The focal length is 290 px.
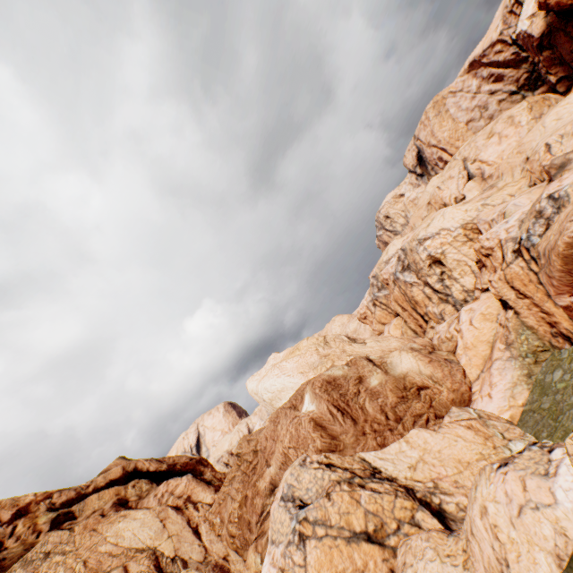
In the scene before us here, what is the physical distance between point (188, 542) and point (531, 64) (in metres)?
92.8

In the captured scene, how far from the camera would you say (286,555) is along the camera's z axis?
600 inches

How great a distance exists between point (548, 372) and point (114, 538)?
33428 mm

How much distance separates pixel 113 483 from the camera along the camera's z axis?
2847cm

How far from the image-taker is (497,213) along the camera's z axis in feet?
109

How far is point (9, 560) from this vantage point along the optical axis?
767 inches

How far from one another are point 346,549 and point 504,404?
52.7ft

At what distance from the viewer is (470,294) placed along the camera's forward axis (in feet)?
125

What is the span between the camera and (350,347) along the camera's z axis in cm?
3522

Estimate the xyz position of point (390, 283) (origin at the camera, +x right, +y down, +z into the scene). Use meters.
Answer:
(19.76, -0.59, 54.28)

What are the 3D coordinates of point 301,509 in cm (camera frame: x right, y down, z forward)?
(86, 1302, 1670)

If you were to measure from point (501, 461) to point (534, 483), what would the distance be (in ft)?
7.15

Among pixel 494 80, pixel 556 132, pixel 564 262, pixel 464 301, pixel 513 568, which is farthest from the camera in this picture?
pixel 494 80

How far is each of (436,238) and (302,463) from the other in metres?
34.3

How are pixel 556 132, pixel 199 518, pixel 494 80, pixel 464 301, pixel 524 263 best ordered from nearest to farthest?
pixel 524 263 < pixel 199 518 < pixel 556 132 < pixel 464 301 < pixel 494 80

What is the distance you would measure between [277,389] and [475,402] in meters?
20.5

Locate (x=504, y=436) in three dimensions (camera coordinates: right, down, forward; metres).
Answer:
(14.96, 10.29, 19.66)

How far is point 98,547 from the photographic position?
774 inches

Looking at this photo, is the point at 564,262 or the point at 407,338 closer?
the point at 564,262

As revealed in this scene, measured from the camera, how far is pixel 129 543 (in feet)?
66.6

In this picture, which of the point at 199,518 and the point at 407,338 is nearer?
the point at 199,518

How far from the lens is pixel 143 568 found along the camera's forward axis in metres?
18.8

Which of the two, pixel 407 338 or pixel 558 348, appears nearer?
pixel 558 348
